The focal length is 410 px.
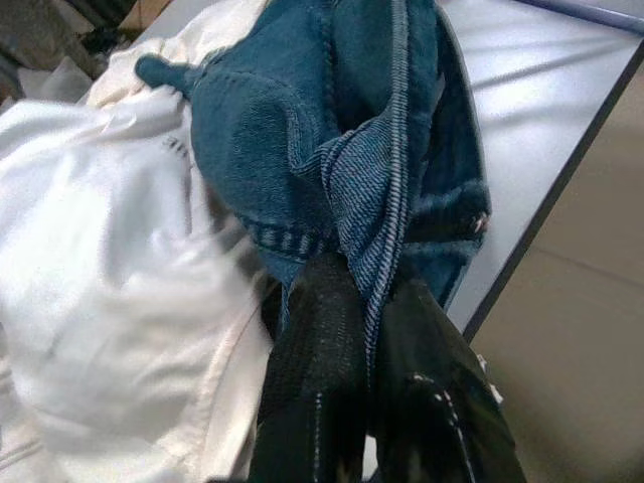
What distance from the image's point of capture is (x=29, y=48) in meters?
1.190

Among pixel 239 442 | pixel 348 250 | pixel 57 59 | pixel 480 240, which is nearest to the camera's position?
pixel 348 250

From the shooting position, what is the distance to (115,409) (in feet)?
0.523

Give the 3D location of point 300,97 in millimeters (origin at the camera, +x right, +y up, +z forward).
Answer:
(-6, 39, 112)

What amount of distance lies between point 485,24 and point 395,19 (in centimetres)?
21.7

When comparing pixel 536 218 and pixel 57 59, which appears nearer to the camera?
pixel 536 218

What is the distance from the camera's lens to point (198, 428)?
0.520ft

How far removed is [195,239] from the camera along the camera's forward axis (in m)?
0.202

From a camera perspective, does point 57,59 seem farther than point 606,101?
Yes

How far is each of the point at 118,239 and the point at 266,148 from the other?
107 mm

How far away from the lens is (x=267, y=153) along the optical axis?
115 millimetres

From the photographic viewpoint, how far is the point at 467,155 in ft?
0.628

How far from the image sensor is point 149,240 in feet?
0.634

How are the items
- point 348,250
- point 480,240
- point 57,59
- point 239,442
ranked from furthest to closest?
point 57,59
point 480,240
point 239,442
point 348,250

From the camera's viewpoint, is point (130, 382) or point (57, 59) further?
point (57, 59)

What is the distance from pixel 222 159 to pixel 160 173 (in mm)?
105

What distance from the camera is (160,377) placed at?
163 mm

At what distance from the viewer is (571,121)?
213 millimetres

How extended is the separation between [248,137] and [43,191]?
0.451 feet

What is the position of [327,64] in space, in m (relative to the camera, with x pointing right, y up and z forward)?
(0.001, 0.059, 0.137)

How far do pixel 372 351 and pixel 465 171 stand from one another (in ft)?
0.473

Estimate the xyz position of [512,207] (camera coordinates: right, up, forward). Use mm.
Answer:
(93, 17, 201)

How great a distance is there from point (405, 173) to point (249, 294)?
0.412 feet
